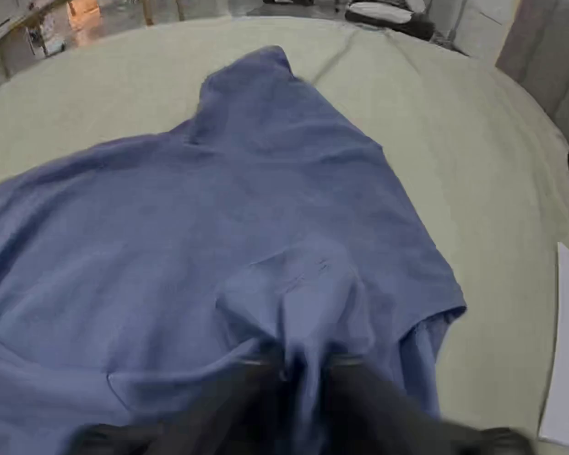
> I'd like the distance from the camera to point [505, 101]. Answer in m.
0.361 metres
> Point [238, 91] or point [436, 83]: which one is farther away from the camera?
point [436, 83]
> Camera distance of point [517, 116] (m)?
0.332 metres
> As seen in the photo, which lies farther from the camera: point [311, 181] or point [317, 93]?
point [317, 93]
